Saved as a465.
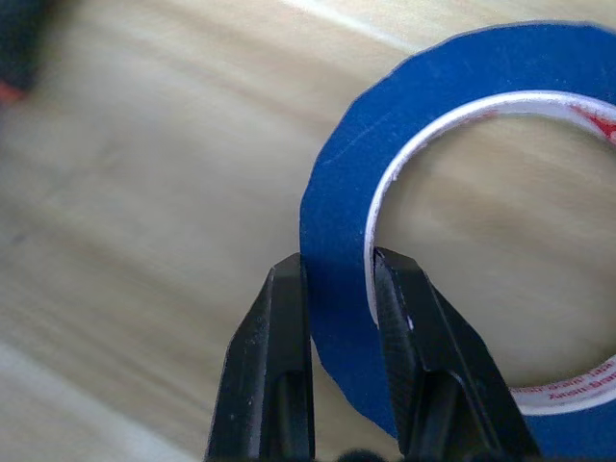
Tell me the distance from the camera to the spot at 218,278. Looks like 0.12 m.
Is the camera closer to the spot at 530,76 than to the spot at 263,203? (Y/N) Y.
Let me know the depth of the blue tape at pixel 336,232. I'd say 0.10 m.
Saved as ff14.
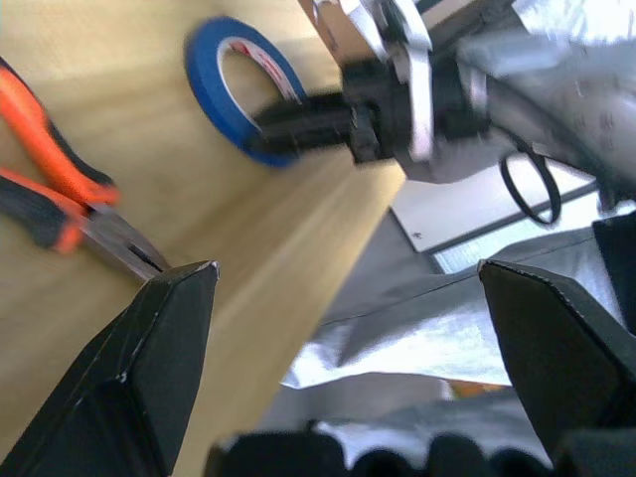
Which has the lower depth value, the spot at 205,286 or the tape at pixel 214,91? The spot at 205,286 is in front.
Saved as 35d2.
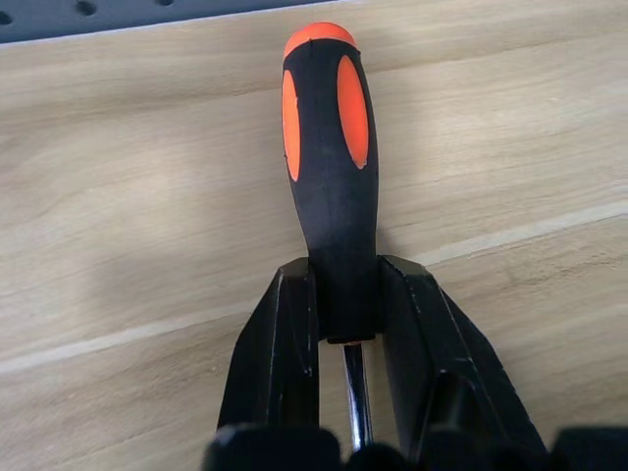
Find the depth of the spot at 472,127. It's roughly 0.14 m from the lens.
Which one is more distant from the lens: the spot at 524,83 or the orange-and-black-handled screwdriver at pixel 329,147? The spot at 524,83 is further away.
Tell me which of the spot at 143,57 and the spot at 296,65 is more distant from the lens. The spot at 143,57 is the farther one.
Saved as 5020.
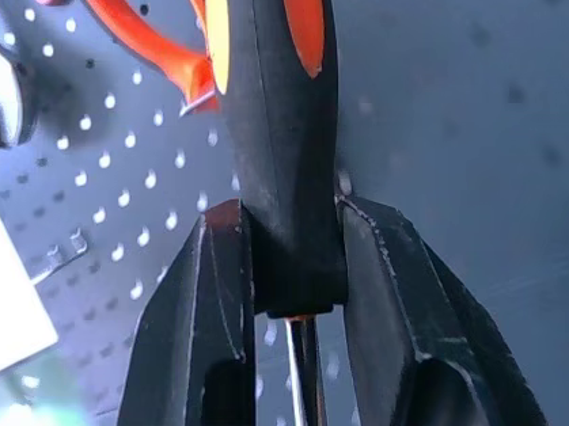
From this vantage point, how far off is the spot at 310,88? Close to 0.09 m.
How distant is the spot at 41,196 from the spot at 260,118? Best guess: 0.32 m.
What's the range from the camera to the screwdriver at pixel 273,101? The screwdriver at pixel 273,101 sits about 0.09 m away.
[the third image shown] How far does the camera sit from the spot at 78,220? The spot at 78,220 sits about 0.12 m away.
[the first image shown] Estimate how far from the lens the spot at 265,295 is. Depth: 0.08 m.
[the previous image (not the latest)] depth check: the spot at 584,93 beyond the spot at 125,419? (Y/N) Y.
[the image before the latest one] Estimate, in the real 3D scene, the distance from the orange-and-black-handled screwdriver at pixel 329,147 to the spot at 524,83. I'd say 0.10 m.
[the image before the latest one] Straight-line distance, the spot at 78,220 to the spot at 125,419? That's roughly 0.06 m.
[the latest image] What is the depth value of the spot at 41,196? That's 0.37 m.
